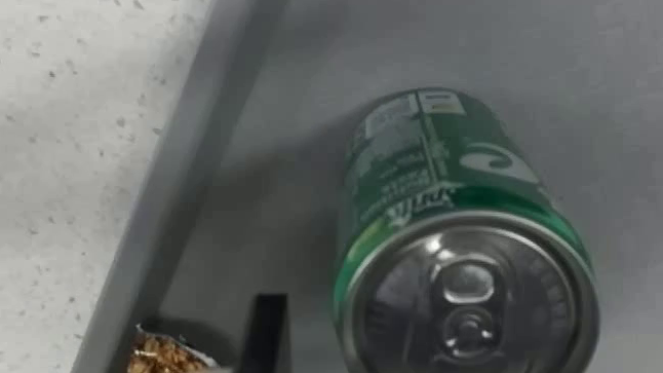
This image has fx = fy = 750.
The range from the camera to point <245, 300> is 27.2 cm.
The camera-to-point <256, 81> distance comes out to 24.2 cm.
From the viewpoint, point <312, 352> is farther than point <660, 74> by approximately 4.1 cm.
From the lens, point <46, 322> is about 27.9 cm away.
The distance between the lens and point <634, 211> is 25.7 cm.
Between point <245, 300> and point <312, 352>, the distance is 3.3 cm.
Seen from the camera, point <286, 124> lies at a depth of 24.7 cm.
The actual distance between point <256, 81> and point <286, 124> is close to 1.7 cm.
